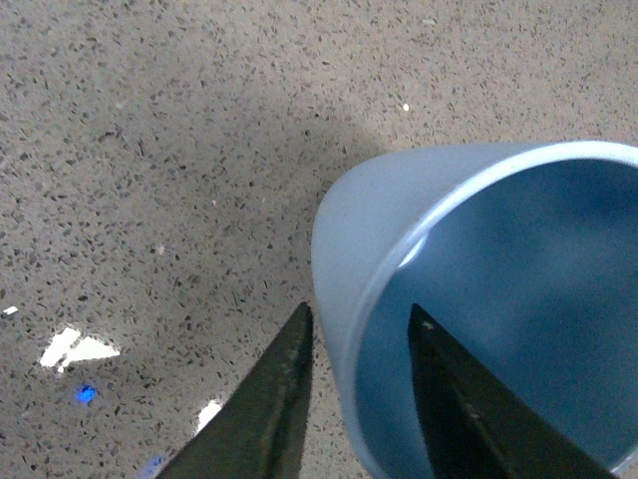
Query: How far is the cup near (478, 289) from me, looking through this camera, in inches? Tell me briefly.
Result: I'd estimate 6.0 inches.
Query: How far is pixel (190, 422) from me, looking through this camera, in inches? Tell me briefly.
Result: I'd estimate 5.9 inches.
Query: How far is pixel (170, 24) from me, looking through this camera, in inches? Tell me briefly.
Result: I'd estimate 6.1 inches.
